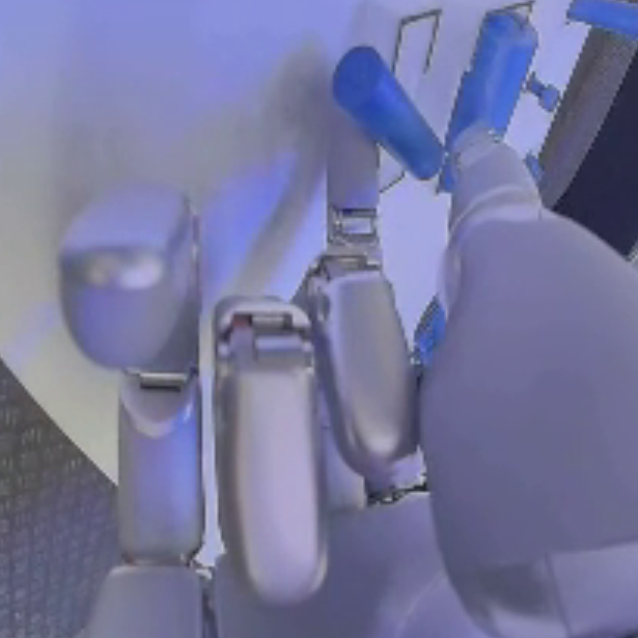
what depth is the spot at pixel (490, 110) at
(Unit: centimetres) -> 13.2
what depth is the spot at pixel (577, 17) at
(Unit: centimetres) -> 17.7
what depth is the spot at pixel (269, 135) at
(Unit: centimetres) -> 10.8
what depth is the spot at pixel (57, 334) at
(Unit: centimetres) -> 9.5
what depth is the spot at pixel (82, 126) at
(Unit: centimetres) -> 7.3
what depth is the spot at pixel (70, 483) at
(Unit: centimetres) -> 13.6
